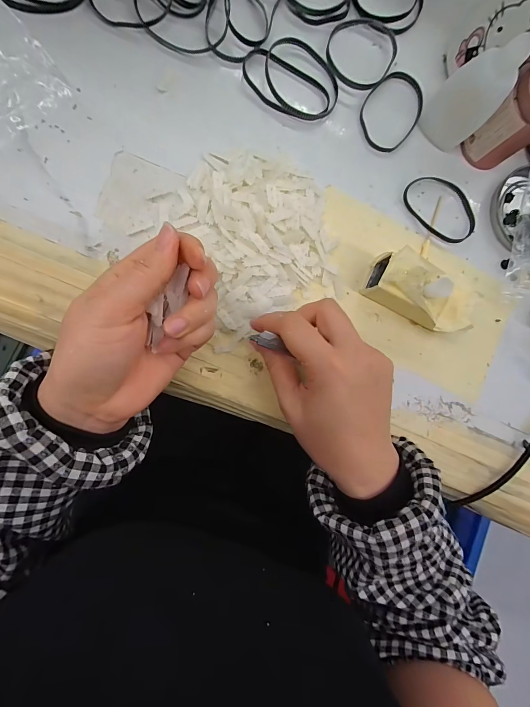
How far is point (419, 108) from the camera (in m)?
0.268
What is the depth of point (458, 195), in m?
0.277
